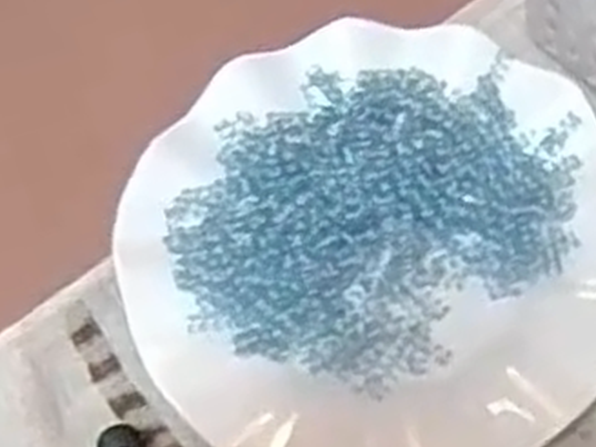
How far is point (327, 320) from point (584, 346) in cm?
9.1

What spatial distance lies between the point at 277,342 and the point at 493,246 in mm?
86

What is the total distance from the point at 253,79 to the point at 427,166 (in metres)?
0.08

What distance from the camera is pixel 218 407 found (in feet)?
1.29

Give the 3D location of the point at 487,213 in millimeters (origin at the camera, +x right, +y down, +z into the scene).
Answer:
(71, -4, 421)

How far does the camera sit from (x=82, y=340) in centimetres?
43.1

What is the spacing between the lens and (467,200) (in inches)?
16.62

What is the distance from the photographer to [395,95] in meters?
0.43

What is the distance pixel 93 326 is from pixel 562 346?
6.71 inches

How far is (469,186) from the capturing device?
0.42m

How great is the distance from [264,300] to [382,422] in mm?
60

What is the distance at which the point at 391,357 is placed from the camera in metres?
0.41

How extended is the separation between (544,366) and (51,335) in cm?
17.8

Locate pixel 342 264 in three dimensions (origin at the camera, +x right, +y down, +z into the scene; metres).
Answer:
(0.016, 0.015, 0.415)

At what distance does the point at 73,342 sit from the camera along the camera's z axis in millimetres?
431

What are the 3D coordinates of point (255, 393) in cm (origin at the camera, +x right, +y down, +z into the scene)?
(-1.4, 5.8, 40.2)

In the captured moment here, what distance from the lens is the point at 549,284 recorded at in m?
0.41

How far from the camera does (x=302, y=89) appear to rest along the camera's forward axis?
1.477 ft
